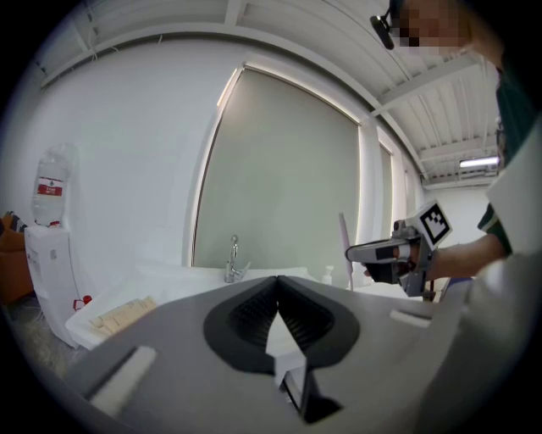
Checking pixel (257, 130) against pixel (288, 287), the farther from the camera turns out to be pixel (257, 130).
Checking pixel (243, 229) against pixel (327, 224), the farther from the camera turns out to be pixel (327, 224).
Checking pixel (316, 243) against pixel (260, 326), the farther from the camera turns out to be pixel (316, 243).
